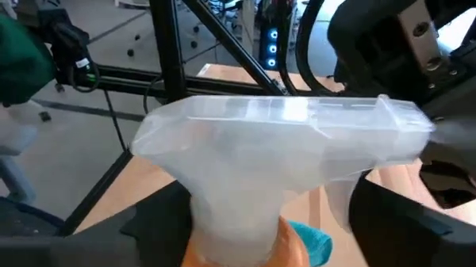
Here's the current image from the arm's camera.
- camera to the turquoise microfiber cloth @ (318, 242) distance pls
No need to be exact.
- 11 inches
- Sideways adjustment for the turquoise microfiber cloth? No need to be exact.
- Right by 2 inches
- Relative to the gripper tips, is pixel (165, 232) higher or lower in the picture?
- Lower
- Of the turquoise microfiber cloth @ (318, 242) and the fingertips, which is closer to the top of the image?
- The fingertips
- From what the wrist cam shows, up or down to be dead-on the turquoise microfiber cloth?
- Down
